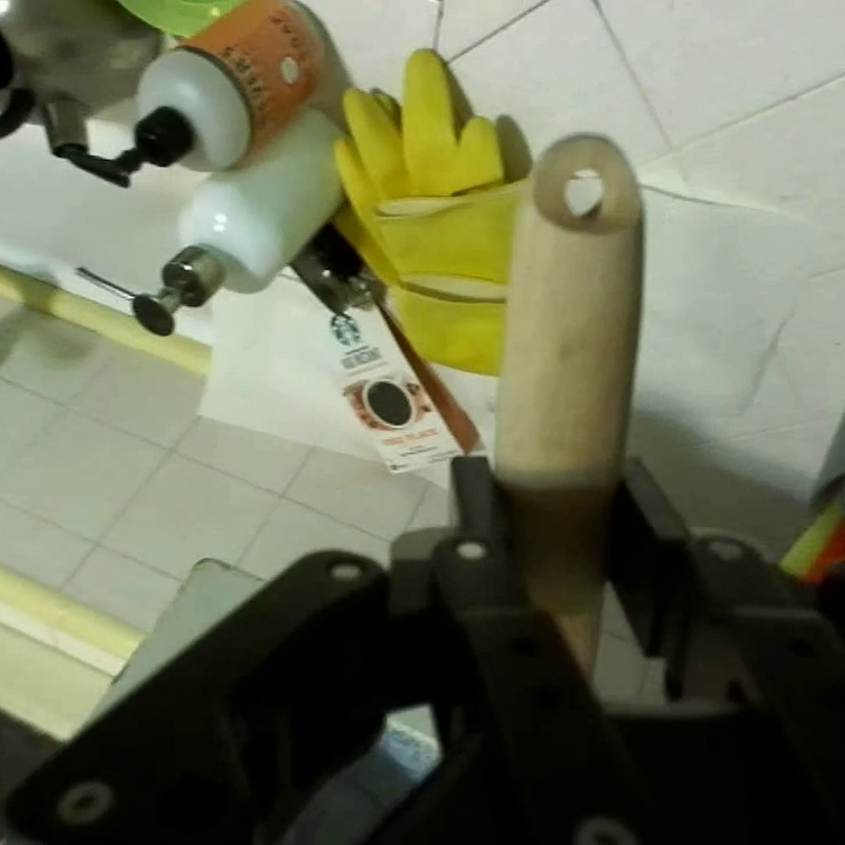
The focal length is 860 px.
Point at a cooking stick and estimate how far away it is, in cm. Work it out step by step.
Position in the image: (576, 250)
Opposite edges: (499, 394), (629, 408)
Span in the image = √((629 − 499)² + (408 − 394)²) = 131 px
True span ≈ 2.2 cm
Distance from the camera = focal length × true span ÷ span in the image = 860 × 2.2 ÷ 131 = 14.4 cm
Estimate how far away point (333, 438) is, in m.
0.774
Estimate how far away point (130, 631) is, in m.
0.645
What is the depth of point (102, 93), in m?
0.769
